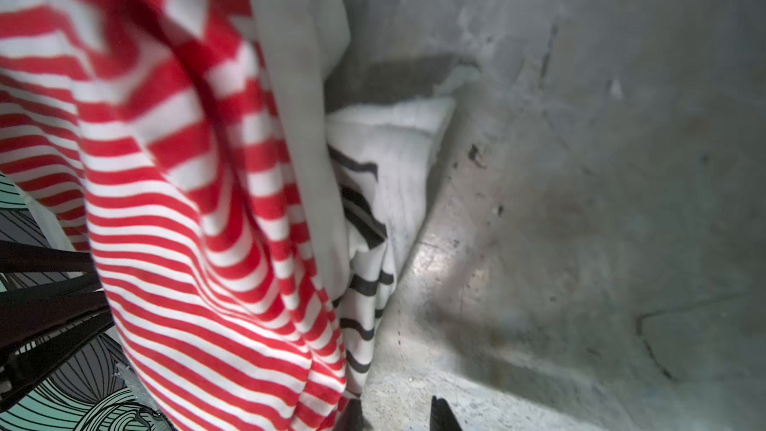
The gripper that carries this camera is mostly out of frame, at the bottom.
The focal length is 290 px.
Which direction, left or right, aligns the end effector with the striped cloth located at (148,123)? Left
